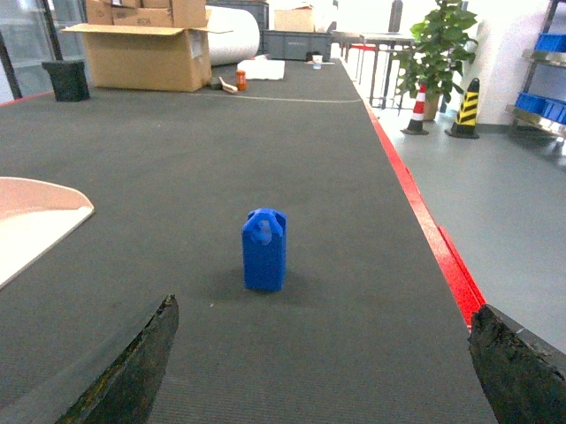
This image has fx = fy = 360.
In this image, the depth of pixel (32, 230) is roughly 522 millimeters.
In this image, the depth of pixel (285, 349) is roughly 350 millimeters.
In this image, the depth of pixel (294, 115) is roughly 1215 millimeters.
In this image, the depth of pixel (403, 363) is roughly 338 millimeters.
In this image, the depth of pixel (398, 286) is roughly 437 millimeters.
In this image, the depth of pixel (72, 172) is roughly 737 millimeters.
